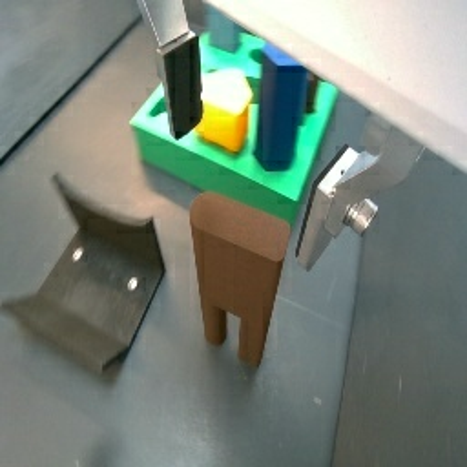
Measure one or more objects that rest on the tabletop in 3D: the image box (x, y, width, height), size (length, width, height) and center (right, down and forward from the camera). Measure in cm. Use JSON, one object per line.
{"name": "brown two-pronged block", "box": [190, 192, 100, 175], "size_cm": [6.1, 2.5, 15.1], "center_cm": [0.2, 4.1, 23.4]}

